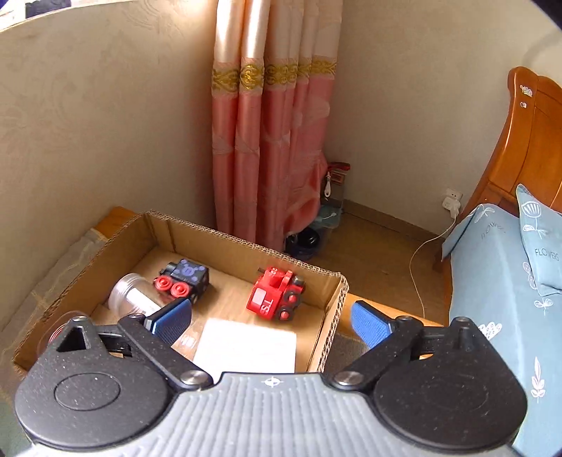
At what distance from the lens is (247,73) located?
42.8 cm

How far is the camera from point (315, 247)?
1.054 m

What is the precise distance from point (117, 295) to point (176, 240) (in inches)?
4.31

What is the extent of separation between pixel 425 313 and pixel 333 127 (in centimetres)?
89.5

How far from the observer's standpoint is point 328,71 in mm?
703

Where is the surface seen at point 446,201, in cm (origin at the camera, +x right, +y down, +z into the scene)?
(83.8, -18.9, 104.0)

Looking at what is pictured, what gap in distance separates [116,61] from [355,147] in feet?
3.418

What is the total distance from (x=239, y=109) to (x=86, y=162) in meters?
0.320

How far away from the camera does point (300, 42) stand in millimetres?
507

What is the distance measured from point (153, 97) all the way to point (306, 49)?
1.362 ft

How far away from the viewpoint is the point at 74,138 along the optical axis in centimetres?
28.2

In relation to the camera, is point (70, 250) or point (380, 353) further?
point (70, 250)

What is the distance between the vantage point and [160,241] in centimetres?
32.4

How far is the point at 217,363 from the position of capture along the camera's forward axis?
199 mm

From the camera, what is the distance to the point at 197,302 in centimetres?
28.5

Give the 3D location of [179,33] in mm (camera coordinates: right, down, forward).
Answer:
(-177, -399, 362)

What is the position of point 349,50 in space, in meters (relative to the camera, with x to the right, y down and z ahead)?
(0.318, -0.776, 0.824)

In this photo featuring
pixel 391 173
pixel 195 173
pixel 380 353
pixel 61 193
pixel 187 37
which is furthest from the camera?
pixel 391 173

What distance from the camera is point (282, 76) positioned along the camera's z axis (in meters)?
0.500

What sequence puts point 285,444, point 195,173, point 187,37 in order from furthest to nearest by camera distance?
point 195,173, point 187,37, point 285,444

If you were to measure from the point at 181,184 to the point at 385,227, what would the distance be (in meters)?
1.065

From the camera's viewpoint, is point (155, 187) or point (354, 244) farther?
point (354, 244)

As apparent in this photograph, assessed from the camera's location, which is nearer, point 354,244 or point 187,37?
point 187,37
